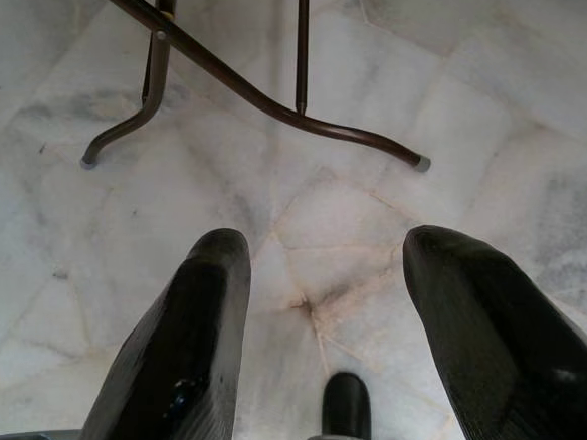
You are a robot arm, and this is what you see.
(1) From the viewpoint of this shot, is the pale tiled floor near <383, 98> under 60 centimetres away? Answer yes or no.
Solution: no
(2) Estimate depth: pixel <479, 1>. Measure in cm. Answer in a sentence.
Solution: In camera coordinates, pixel <479, 1> has a depth of 80.5 centimetres.
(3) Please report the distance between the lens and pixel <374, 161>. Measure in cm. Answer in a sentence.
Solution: Looking through the camera, pixel <374, 161> is about 71.5 centimetres away.
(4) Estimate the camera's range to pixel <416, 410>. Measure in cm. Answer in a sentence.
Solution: Seen from the camera, pixel <416, 410> lies at a depth of 60.4 centimetres.
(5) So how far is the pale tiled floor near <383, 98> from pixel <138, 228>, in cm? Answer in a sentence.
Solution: In the real scene, the pale tiled floor near <383, 98> and pixel <138, 228> are separated by 51.0 centimetres, point to point.
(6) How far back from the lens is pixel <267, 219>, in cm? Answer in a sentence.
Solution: Seen from the camera, pixel <267, 219> lies at a depth of 71.6 centimetres.
